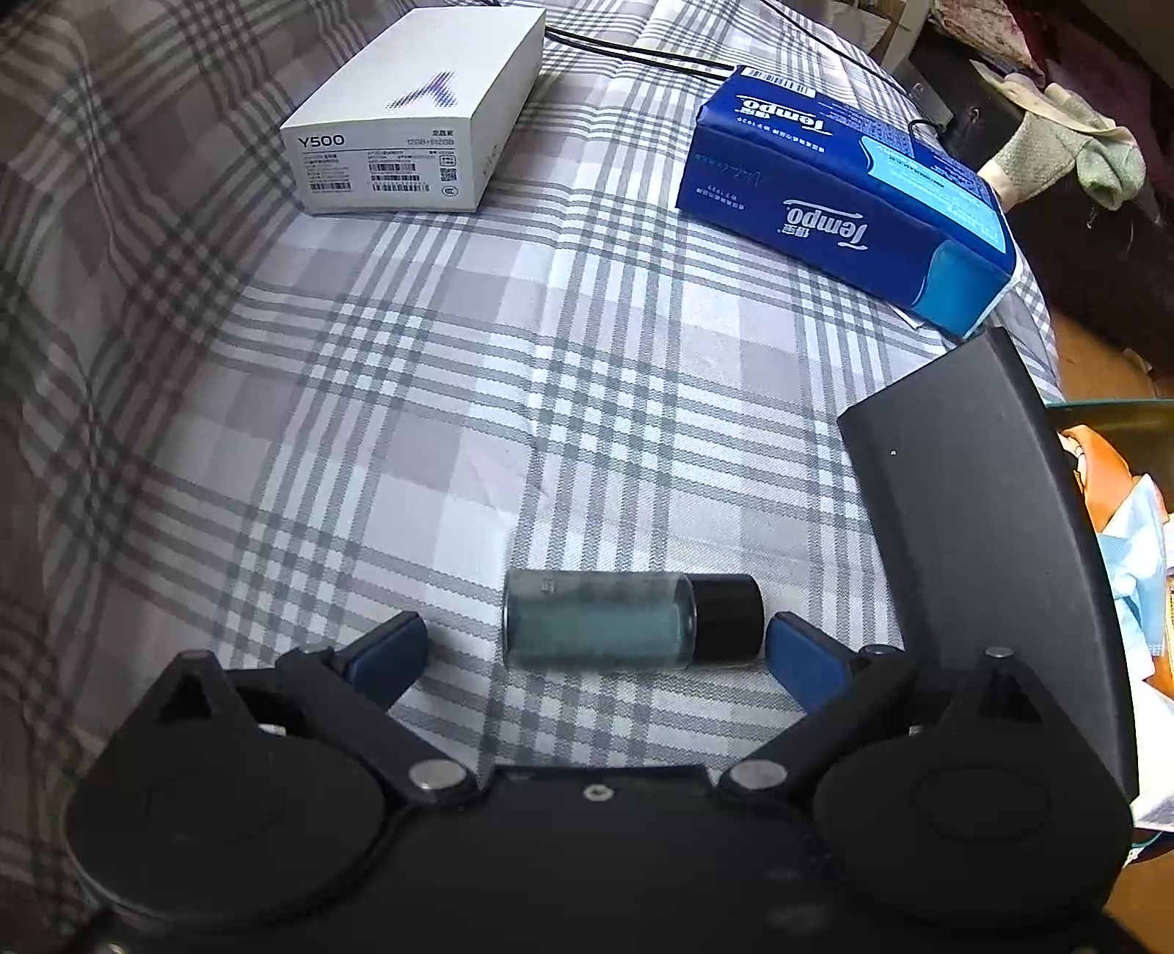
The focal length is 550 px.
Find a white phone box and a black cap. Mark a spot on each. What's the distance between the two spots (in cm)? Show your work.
White phone box: pixel (419, 111), depth ≈ 17.6 cm
Black cap: pixel (729, 620), depth ≈ 13.2 cm
Difference across the image ≈ 21.3 cm
Depth difference = 17.6 - 13.2 = 4.4 cm
Total distance = √(difference across the image² + depth difference²) = √(21.3² + 4.4²) = 21.7 cm
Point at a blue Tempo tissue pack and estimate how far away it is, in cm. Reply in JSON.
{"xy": [844, 191], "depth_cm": 18.6}
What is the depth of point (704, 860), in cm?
4.7
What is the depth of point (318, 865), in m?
0.041
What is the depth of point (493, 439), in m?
0.176
